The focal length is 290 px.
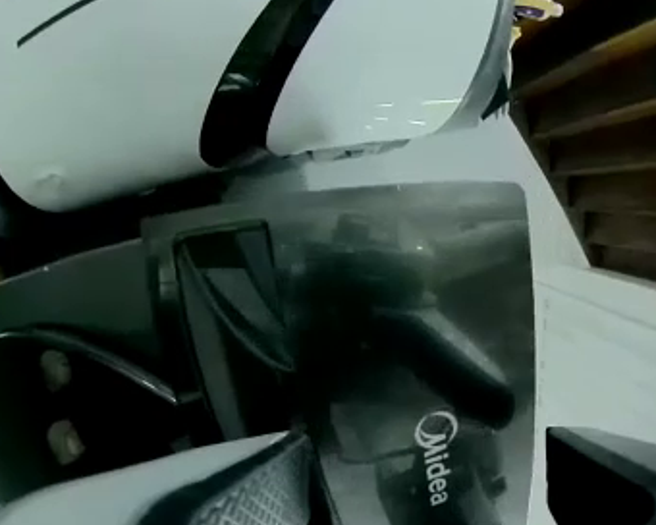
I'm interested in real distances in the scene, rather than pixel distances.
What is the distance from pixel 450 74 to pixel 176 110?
374 millimetres

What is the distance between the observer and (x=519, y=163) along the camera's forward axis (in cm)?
150.8

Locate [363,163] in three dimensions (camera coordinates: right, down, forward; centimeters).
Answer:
(18.2, -56.2, 162.7)

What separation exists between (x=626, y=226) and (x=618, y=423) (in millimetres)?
1637

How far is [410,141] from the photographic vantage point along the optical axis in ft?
5.15

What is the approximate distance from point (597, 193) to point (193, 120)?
6.342ft

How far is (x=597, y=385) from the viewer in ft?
5.24

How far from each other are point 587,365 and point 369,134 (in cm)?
267.1

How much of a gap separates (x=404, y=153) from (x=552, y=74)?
34.90 inches

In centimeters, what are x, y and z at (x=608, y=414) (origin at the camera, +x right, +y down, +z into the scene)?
(219.3, 124.6, 143.6)

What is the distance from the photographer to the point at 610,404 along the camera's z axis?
4.676ft

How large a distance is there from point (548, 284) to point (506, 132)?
134.6 centimetres

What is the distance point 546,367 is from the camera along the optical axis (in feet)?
7.64

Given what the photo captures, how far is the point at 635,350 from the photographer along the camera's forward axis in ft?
4.01

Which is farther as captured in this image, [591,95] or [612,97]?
[591,95]

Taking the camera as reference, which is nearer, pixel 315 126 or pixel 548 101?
pixel 315 126

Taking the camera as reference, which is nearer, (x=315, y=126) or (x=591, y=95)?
(x=315, y=126)

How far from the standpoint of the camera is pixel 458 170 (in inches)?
62.16

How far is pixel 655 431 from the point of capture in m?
0.96

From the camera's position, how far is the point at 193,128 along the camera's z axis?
1.330 feet

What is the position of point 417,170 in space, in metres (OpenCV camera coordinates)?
(0.492, -0.541, 1.606)

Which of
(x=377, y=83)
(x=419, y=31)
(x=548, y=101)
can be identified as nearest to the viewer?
(x=419, y=31)

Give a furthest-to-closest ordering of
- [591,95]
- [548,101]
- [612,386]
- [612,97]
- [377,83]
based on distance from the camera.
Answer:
[612,386] > [548,101] > [591,95] > [612,97] > [377,83]
